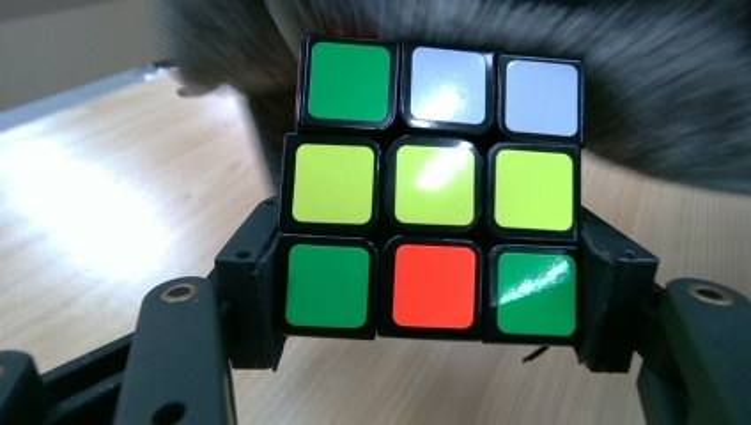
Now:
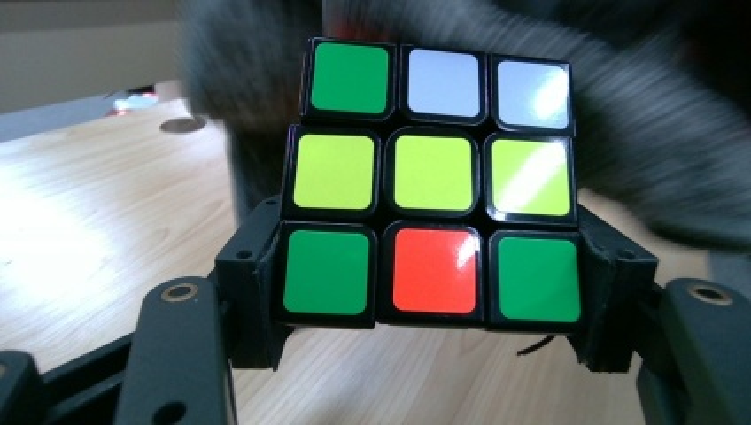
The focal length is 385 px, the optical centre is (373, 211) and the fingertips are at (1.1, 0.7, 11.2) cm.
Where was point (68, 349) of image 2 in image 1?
[100, 316]
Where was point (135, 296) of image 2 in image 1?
[161, 263]
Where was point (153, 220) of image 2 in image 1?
[174, 186]
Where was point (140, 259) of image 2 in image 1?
[164, 225]
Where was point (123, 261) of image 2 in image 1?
[148, 227]
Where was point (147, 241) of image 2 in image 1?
[170, 207]
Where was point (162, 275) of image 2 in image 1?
[185, 239]
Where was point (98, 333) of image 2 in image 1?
[126, 301]
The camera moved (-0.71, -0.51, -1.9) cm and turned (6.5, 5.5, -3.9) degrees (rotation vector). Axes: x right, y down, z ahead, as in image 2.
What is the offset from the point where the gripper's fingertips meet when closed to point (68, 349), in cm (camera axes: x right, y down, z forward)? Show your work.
Match in image 1: (100, 316)
Lens distortion: small
Corrected for the turn = (100, 316) rotated by (-6.5, -5.5, 3.9) degrees = (19, 353)
Shift in x = 19 − 68 = -49 px
Pixels from centre = 19 − 373 = -354 px
Depth = (focal length × move right − pixels from centre × move ahead) / shift = (385 × (-0.71) − (-354) × (-1.9)) / (-49) = (-273.35 − 672.6) / (-49) = -945.95 / (-49) = 19.3 cm
Right of the camera ≈ -15.5 cm
Down from the camera ≈ 7.0 cm
From the fingertips = (right, down, depth) − fingertips = (-15.5, 7.0, 19.3) − (1.1, 0.7, 11.2) = (-16.6, 6.3, 8.1) cm
Would the fingertips close on that exact spot? no
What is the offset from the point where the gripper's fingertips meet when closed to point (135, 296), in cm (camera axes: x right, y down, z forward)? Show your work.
Match in image 1: (161, 263)
Lens distortion: small
Corrected for the turn = (161, 263) rotated by (-6.5, -5.5, 3.9) degrees = (100, 296)
Shift in x = 100 − 135 = -35 px
Pixels from centre = 100 − 373 = -273 px
Depth = (focal length × move right − pixels from centre × move ahead) / shift = (385 × (-0.71) − (-273) × (-1.9)) / (-35) = (-273.35 − 518.7) / (-35) = -792.05 / (-35) = 22.6 cm
Right of the camera ≈ -14.1 cm
Down from the camera ≈ 5.1 cm
From the fingertips = (right, down, depth) − fingertips = (-14.1, 5.1, 22.6) − (1.1, 0.7, 11.2) = (-15.2, 4.4, 11.4) cm
Would the fingertips close on that exact spot? no
